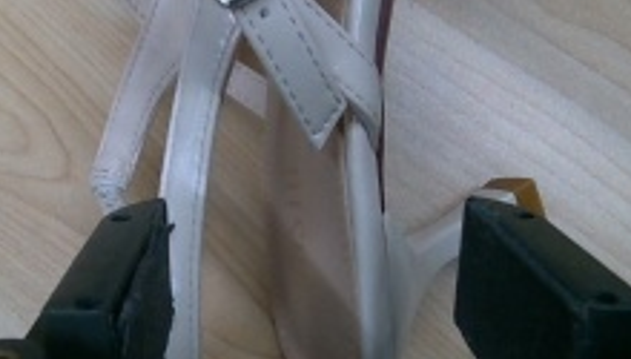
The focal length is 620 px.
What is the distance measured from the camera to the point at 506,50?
0.183m

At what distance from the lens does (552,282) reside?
77mm

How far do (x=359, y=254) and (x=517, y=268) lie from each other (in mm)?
39

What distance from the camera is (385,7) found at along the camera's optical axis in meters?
0.123

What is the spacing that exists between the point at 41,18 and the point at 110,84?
27 mm

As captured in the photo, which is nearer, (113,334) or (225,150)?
(113,334)

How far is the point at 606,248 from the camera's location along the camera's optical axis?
0.178 meters

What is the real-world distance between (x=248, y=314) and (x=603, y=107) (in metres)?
0.116

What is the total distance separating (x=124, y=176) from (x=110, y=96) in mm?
38

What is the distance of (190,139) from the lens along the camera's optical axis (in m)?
0.117

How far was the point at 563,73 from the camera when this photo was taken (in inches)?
7.25

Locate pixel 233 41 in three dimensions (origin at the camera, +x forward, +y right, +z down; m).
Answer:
(0.113, -0.015, -0.025)

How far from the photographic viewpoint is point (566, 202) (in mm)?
179

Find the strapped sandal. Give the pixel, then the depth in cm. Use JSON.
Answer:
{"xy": [288, 73], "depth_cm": 10.5}

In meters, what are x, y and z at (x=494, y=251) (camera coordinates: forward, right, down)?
(0.092, 0.025, 0.010)

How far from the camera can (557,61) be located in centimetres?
18.5

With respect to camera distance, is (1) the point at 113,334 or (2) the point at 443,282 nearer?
(1) the point at 113,334

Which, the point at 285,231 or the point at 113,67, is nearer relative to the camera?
the point at 285,231
